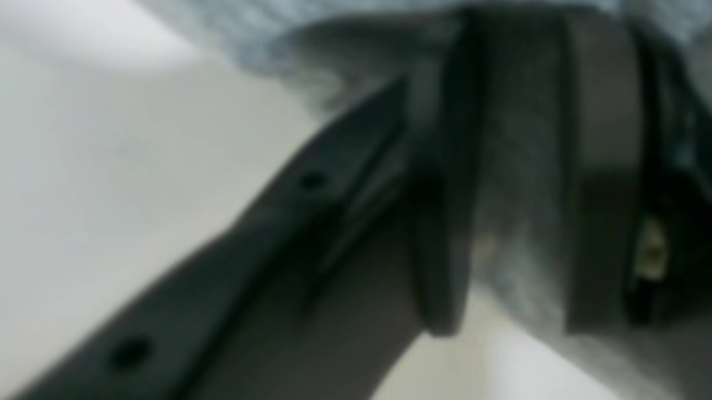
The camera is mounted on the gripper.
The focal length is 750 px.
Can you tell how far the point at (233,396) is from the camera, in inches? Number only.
2.7
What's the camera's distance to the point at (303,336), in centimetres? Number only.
7.8
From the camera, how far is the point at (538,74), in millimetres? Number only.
105
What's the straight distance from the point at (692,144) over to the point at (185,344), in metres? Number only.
0.056
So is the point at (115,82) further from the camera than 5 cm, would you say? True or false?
True.
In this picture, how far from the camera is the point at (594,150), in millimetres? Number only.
84
